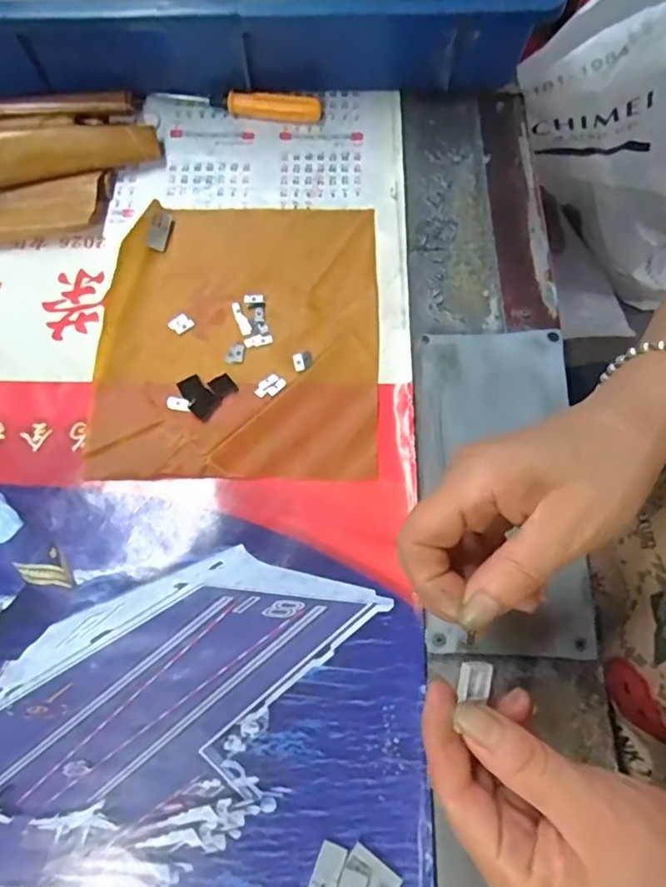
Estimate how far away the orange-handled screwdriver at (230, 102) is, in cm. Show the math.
Opposite edges: (152, 97), (323, 107)
Real size parallel to the image plane ≈ 12.7 cm
Apparent size = √((323 - 152)² + (107 - 97)²) = 171 px
Focal length ≈ 570 px
Distance = focal length × real size / apparent size = 570 × 12.7 / 171 = 42.3 cm
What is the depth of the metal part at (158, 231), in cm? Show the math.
Opposite edges: (166, 210), (154, 251)
Real size parallel to the image plane ≈ 3.0 cm
Apparent size = √((166 - 154)² + (251 - 210)²) = 43 px
Distance = focal length × real size / apparent size = 570 × 3.0 / 43 = 39.8 cm
